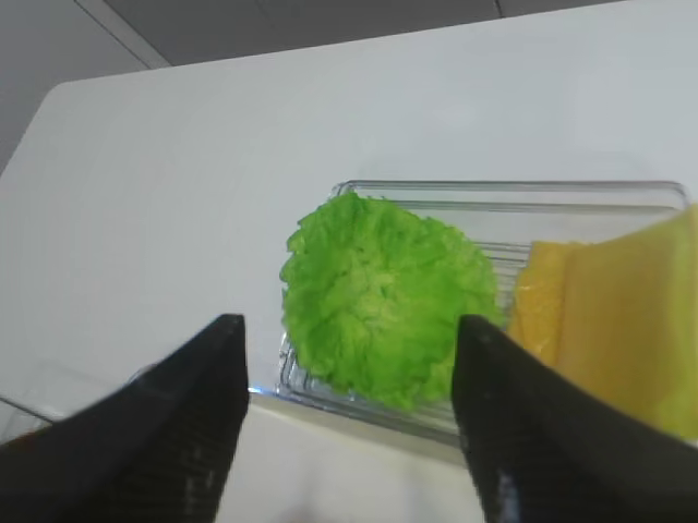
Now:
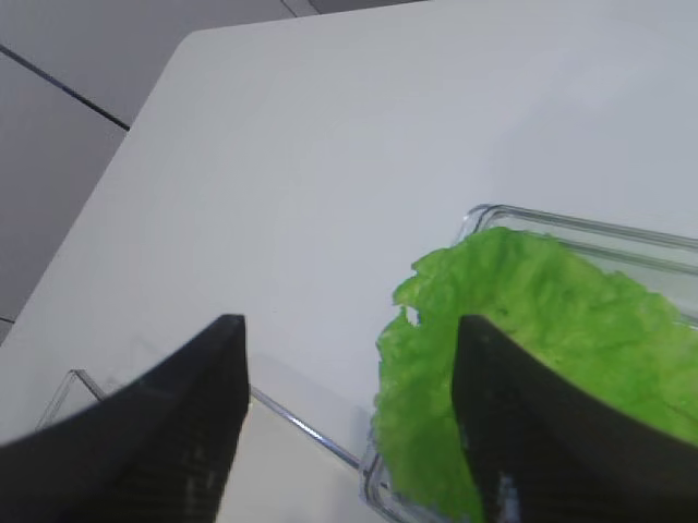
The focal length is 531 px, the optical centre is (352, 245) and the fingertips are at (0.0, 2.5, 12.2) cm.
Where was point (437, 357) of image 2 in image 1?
[321, 278]
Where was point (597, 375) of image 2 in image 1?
[421, 281]
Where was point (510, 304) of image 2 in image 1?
[364, 243]
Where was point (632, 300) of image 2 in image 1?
[438, 232]
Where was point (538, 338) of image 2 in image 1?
[384, 264]
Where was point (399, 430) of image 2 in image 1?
[300, 326]
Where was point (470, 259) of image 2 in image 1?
[334, 213]
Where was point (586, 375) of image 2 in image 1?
[415, 282]
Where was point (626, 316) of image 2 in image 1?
[435, 243]
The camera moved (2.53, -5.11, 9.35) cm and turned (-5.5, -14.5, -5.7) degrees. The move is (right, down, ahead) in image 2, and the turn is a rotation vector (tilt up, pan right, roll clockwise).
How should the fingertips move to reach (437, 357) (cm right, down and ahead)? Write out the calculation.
Same point in image 1: (321, 278)
Lens distortion: small
Without the rotation = (321, 278) rotated by (5.5, 14.5, 5.7) degrees = (456, 230)
Disparity in y = 230 − 357 = -127 px
Pixels from centre = 230 − 245 = -15 px
Depth = (focal length × move down − pixels from centre × move ahead) ÷ disparity = (531 × (-5.11) − (-15) × 9.35) ÷ (-127) = (-2713.41 − (-140.25)) ÷ (-127) = -2573.16 ÷ (-127) = 20.3 cm
Right of the camera = (x − centre x) × depth ÷ focal length = (437 − 352) × 20.3 ÷ 531 = 3.2 cm
Down from the camera = (y − centre y) × depth ÷ focal length = (357 − 245) × 20.3 ÷ 531 = 4.3 cm
From the fingertips = (right, down, depth) − fingertips = (3.2, 4.3, 20.3) − (0.0, 2.5, 12.2) = (3.2, 1.8, 8.1) cm
If I closed now, would that point be between the fingertips? no
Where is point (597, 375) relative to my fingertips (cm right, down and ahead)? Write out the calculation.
Same point in image 1: (421, 281)
Lens distortion: small
Without the rotation = (421, 281) rotated by (5.5, 14.5, 5.7) degrees = (563, 245)
Disparity in y = 245 − 375 = -130 px
Pixels from centre = 245 − 245 = 0 px
Depth = (focal length × move down − pixels from centre × move ahead) ÷ disparity = (531 × (-5.11) − 0 × 9.35) ÷ (-130) = (-2713.41 − 0) ÷ (-130) = -2713.41 ÷ (-130) = 20.9 cm
Right of the camera = (x − centre x) × depth ÷ focal length = (597 − 352) × 20.9 ÷ 531 = 9.6 cm
Down from the camera = (y − centre y) × depth ÷ focal length = (375 − 245) × 20.9 ÷ 531 = 5.1 cm
From the fingertips = (right, down, depth) − fingertips = (9.6, 5.1, 20.9) − (0.0, 2.5, 12.2) = (9.6, 2.6, 8.7) cm
If I closed now, would that point be between the fingertips? no
